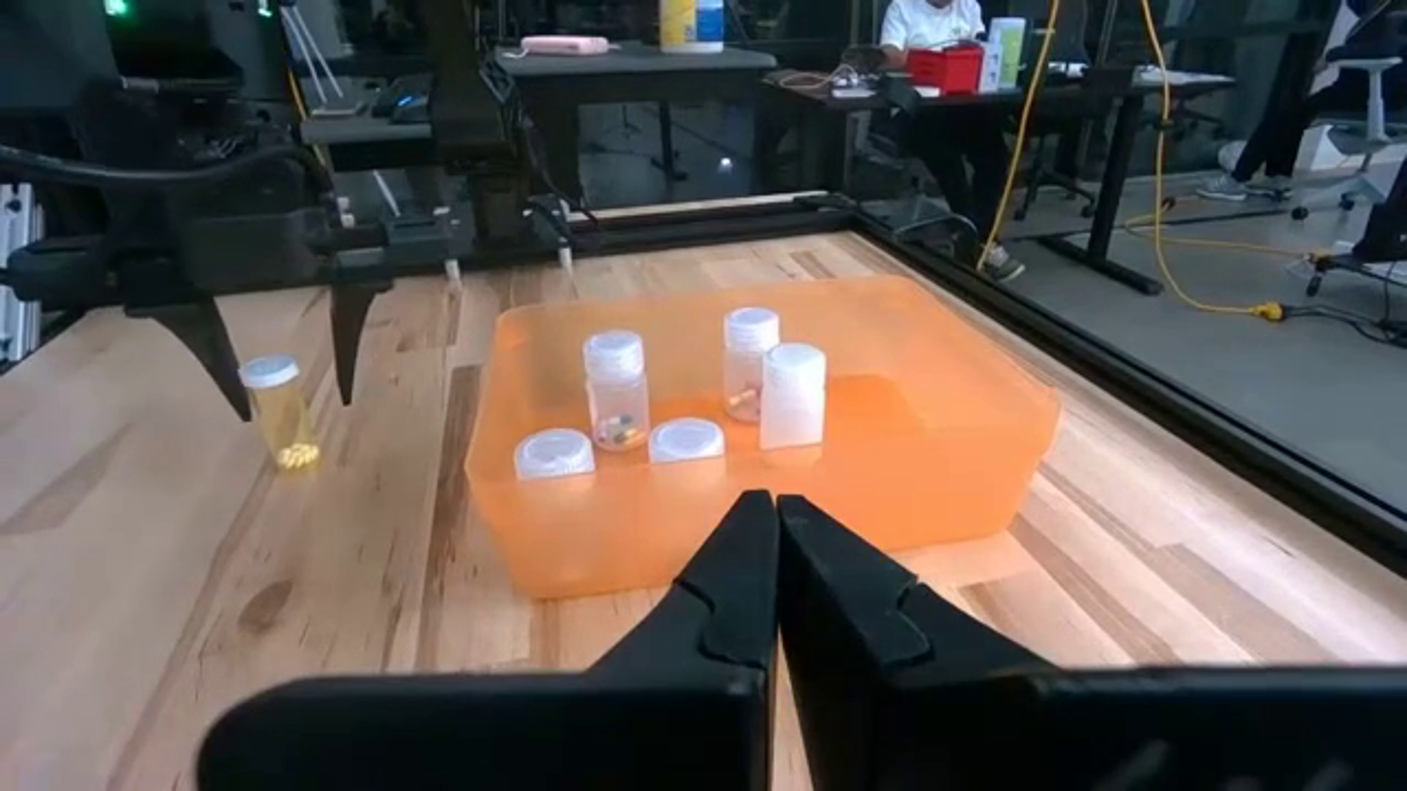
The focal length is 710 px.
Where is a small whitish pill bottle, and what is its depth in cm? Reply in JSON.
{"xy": [612, 350], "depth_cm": 36.2}
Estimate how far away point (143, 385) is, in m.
0.498
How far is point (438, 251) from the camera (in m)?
0.385
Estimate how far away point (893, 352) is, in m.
0.459
